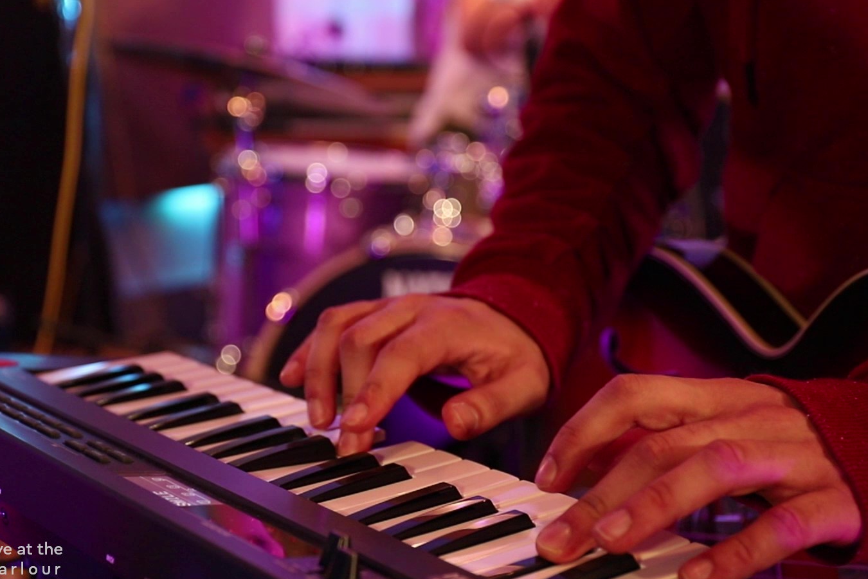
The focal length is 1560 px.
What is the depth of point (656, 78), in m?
1.526
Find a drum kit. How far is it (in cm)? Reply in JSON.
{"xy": [328, 204], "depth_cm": 294.5}
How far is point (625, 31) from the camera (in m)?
1.514
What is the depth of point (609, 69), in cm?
151.6
